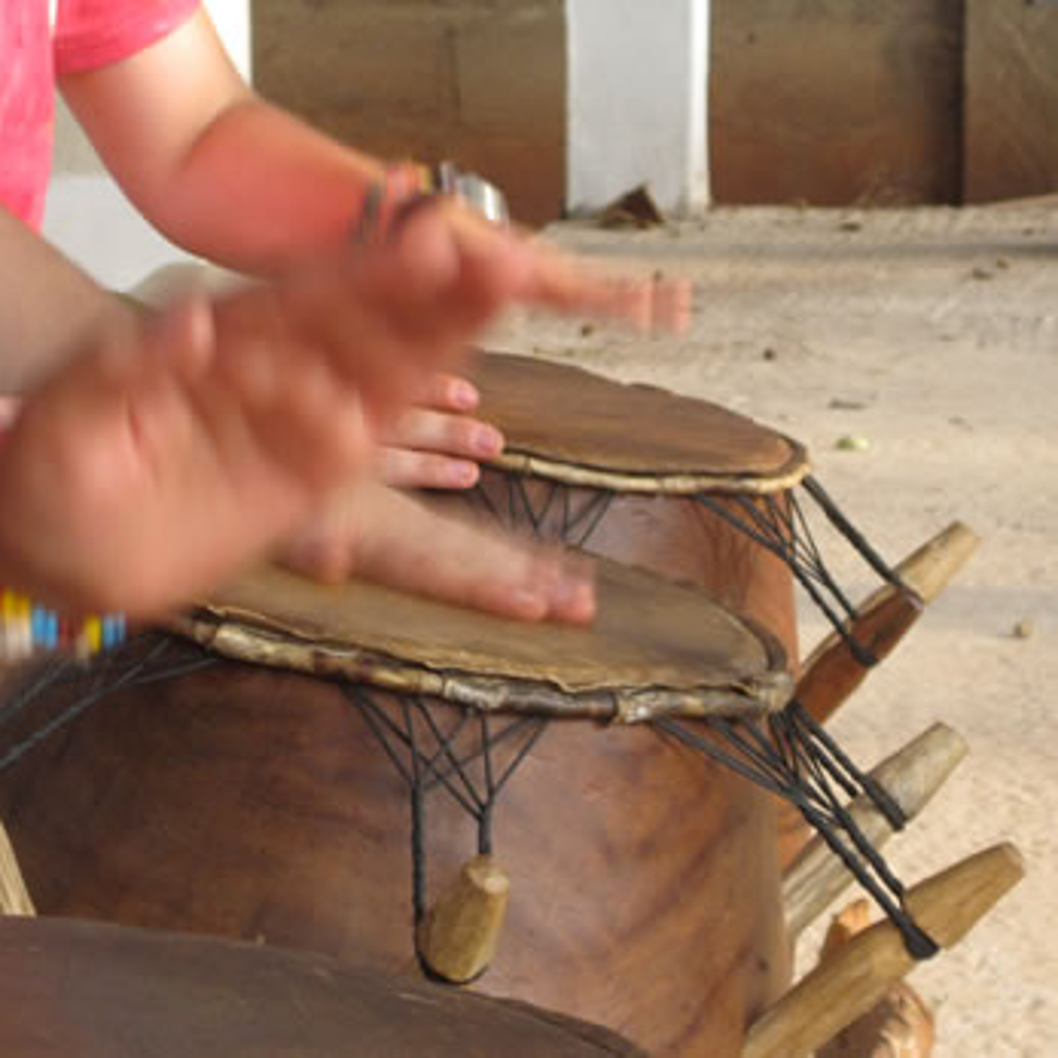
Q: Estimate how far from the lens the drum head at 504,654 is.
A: ~4.4 ft
